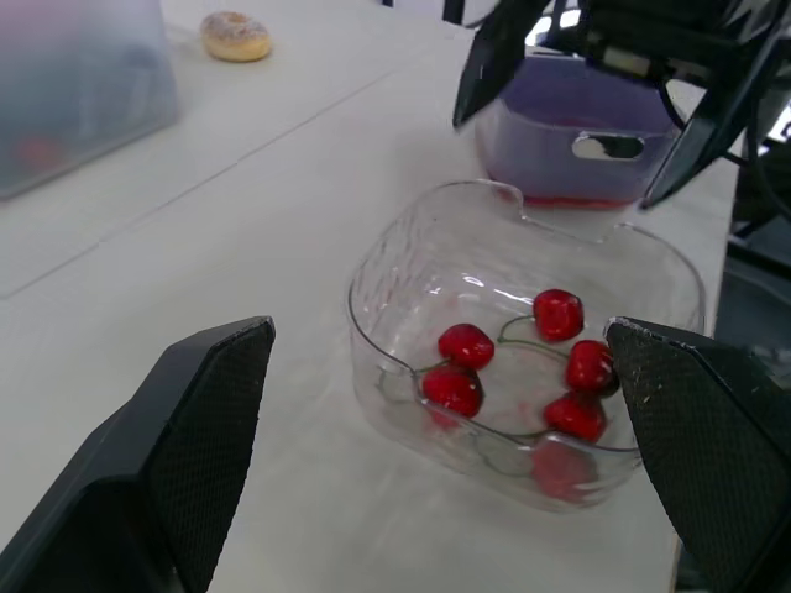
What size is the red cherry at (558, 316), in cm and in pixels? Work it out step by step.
Physical span ≈ 3.1 cm
Edge pixels: (558, 289), (558, 340)
Span in the image = 340 - 289 = 51 px
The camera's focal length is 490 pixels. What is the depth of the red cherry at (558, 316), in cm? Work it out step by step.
Depth = focal length * physical span / span in the image = 490 * 3.1 / 51 = 29.8 cm
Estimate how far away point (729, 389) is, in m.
0.066
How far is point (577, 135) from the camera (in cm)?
35.2
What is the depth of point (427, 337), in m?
0.299
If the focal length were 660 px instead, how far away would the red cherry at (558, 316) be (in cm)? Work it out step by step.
Depth = focal length * physical span / span in the image = 660 * 3.1 / 51 = 40.1 cm
